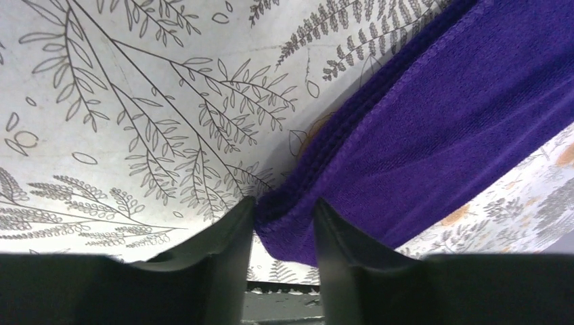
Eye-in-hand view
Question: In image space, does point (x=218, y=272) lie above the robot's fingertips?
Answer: no

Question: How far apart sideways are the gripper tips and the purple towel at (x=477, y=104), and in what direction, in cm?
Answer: 10.4 cm to the right

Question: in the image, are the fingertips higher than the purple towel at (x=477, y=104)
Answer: no

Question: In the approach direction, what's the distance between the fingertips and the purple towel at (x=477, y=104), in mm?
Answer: ~44 mm

